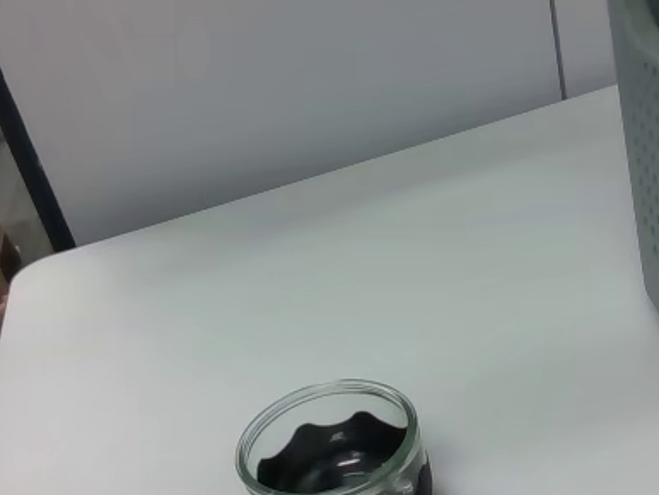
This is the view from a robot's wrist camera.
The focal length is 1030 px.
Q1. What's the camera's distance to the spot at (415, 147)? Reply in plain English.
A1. The spot at (415, 147) has a depth from the camera of 30.4 in.

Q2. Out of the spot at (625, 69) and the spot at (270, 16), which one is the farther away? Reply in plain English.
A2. In this photo, of the spot at (625, 69) and the spot at (270, 16), the more distant one is the spot at (270, 16).

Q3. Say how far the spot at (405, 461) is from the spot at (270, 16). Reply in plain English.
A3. A straight line from the spot at (405, 461) to the spot at (270, 16) would be 17.3 in long.

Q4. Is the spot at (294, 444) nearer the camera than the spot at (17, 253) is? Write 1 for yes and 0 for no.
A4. 1

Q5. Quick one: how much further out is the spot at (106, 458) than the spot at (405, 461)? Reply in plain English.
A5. Depth-wise, the spot at (106, 458) exceeds the spot at (405, 461) by 5.4 in.

